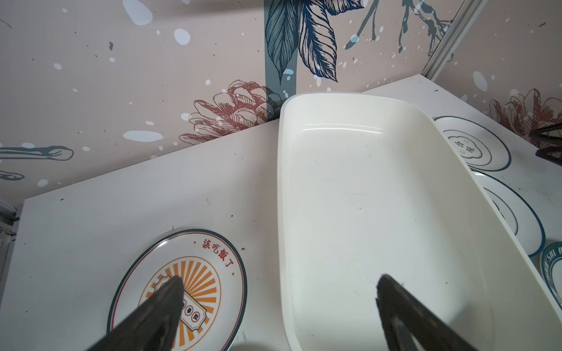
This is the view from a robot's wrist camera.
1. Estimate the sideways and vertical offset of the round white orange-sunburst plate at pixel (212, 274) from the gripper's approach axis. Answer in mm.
The sideways and vertical offset from the gripper's axis to the round white orange-sunburst plate at pixel (212, 274) is 100 millimetres to the left and 181 millimetres down.
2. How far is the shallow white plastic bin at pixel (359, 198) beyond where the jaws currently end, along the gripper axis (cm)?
26 centimetres ahead.
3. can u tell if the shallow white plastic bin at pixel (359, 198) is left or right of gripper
Right!
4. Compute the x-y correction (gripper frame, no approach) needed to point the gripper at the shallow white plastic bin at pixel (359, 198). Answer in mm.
The in-plane displacement from the gripper axis to the shallow white plastic bin at pixel (359, 198) amounts to 162 millimetres to the right and 132 millimetres down.
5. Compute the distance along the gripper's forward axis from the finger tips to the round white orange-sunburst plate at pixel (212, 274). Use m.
0.15 metres forward.
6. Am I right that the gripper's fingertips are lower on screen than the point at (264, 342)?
No.
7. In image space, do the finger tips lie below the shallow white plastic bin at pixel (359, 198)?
Yes.
